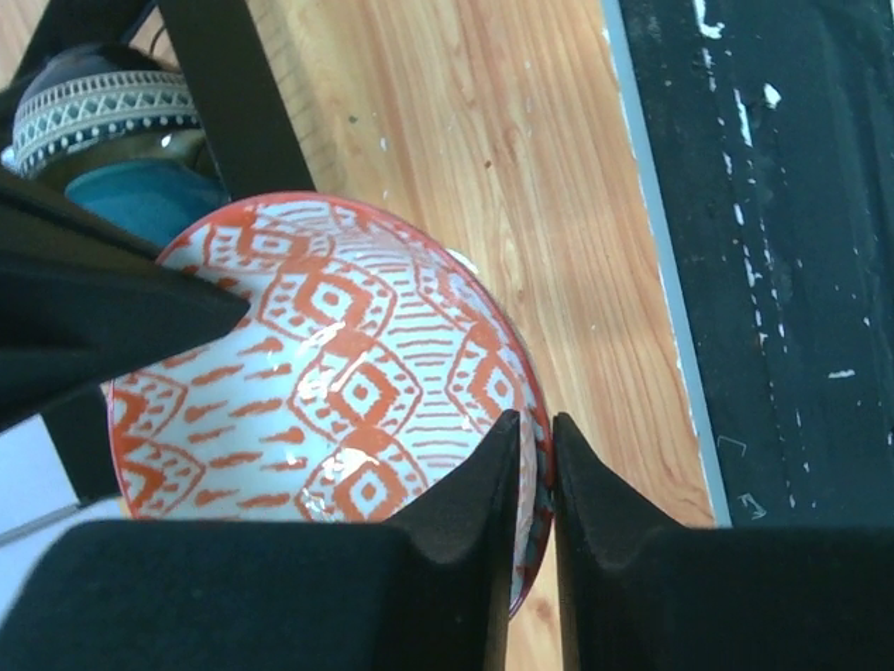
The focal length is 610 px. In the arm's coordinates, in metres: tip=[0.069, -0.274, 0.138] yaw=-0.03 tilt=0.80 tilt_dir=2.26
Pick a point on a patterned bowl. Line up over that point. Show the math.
Patterned bowl: at (312, 416)
Spot straight below the gripper: (713, 315)
Error right in the image: about -0.072 m
Error up in the image: about -0.014 m
Image right, in the arm's axes = (cos(yaw), sin(yaw)) = (cos(-0.03), sin(-0.03)) = (1.000, -0.030)
Image up, in the arm's axes = (-sin(yaw), cos(yaw)) = (0.030, 1.000)
Move = error right * image right + error up * image up = -0.072 * (1.000, -0.030) + (-0.014) * (0.030, 1.000) = (-0.072, -0.012) m
Target = tip + move = (0.069, -0.274) + (-0.072, -0.012) = (-0.003, -0.286) m
Distance to move = sqrt((-0.072)^2 + (-0.012)^2) = 0.073 m
Lined up before the move (within 0.02 m)? 0.073 >= 0.02, so no
